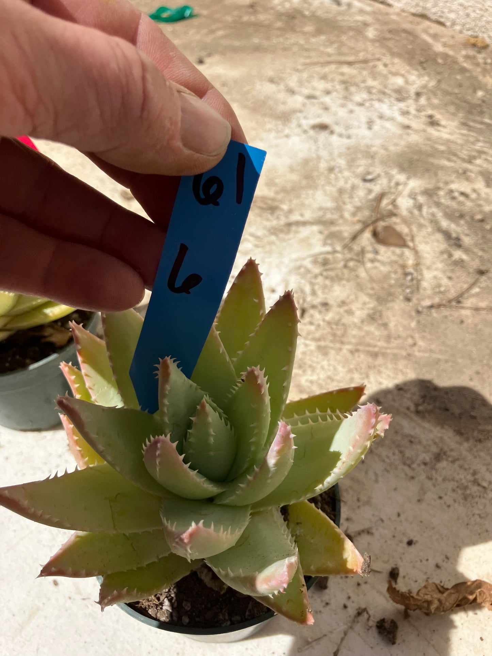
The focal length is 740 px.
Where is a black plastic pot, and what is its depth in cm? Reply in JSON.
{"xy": [223, 630], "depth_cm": 25.8}
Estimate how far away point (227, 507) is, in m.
0.238
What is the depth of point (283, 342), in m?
0.246
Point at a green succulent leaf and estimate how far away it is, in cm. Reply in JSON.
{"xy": [273, 355], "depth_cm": 24.9}
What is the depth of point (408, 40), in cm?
58.0
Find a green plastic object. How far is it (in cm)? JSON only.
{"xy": [172, 14], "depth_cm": 61.0}
